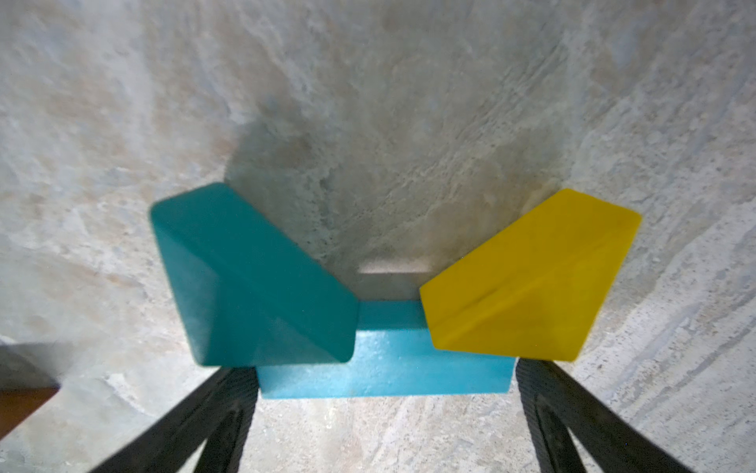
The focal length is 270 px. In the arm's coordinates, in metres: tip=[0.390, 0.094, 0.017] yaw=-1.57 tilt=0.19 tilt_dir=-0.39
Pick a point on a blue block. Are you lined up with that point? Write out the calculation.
Blue block: at (397, 365)
Where the gripper would land: (385, 385)
Error right in the picture ≈ 0.003 m
Error up in the picture ≈ 0.011 m
Picture right, in the arm's axes = (cos(yaw), sin(yaw)) = (cos(-1.57), sin(-1.57)) = (0.001, -1.000)
Picture up, in the arm's axes = (-sin(yaw), cos(yaw)) = (1.000, 0.001)
Move = error right · picture right + error up · picture up = 0.003 · (0.001, -1.000) + 0.011 · (1.000, 0.001) = (0.011, -0.003) m
New position = tip + move = (0.390, 0.094) + (0.011, -0.003) = (0.401, 0.091) m
Length of the move = √(0.011² + (-0.003)²) = 0.011 m
Lined up (within 0.02 m)? 0.011 < 0.02, so yes
